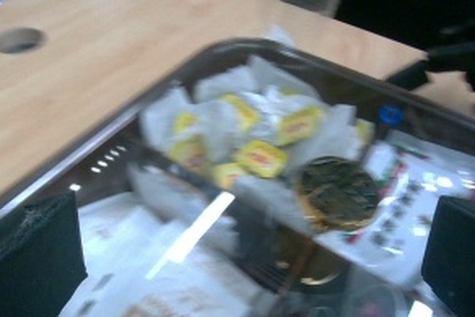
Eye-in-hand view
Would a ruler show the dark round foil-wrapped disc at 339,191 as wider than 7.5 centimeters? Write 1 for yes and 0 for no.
0
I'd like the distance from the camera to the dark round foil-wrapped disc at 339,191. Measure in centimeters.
That's 13.3 centimeters.
